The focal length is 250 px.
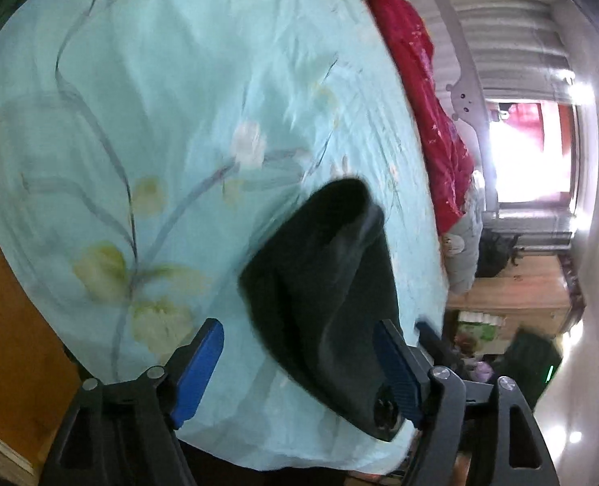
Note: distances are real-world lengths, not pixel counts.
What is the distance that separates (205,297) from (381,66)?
78.3 cm

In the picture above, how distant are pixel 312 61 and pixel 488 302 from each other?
2906mm

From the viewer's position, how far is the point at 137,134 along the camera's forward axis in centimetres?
11.5

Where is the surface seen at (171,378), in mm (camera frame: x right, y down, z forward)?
(-43, 45, 67)

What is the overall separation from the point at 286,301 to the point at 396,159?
0.498 meters

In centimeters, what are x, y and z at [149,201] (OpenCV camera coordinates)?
(-8.6, -2.5, 12.4)

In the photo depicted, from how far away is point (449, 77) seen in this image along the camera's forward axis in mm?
1192

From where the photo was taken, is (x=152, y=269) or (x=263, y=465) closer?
(x=152, y=269)

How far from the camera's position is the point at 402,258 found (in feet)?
1.786

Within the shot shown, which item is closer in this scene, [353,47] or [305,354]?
[305,354]

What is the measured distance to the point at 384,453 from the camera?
0.478 metres

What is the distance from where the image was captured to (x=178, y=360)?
77 millimetres

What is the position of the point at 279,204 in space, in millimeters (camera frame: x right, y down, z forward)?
(-17, -33, 214)

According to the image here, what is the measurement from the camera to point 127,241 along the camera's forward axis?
114 millimetres

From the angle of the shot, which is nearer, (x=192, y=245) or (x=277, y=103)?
(x=192, y=245)

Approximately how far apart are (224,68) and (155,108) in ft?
0.256

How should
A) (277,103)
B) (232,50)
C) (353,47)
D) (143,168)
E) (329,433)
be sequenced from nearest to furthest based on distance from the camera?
1. (143,168)
2. (232,50)
3. (277,103)
4. (329,433)
5. (353,47)

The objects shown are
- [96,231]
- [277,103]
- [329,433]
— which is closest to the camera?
[96,231]

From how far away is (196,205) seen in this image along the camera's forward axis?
5.92 inches

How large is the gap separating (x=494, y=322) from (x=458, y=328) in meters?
0.444

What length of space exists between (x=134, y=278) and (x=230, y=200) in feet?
0.282

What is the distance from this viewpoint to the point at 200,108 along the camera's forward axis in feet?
0.491

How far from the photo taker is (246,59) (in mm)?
182
